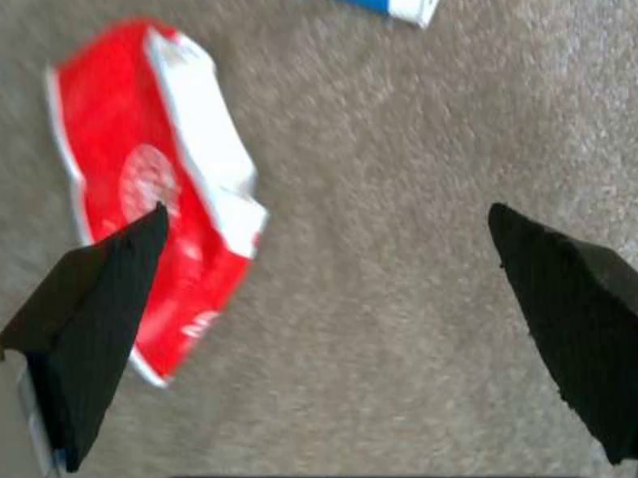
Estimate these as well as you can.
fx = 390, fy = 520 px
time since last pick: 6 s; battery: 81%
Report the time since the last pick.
6 s

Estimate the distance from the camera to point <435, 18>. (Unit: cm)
25.2 centimetres

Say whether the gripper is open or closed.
The gripper is open.

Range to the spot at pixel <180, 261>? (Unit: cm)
21.1 centimetres

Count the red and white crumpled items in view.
One

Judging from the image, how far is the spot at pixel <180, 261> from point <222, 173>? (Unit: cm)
4.3 centimetres

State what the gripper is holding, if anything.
The gripper isn't holding anything.

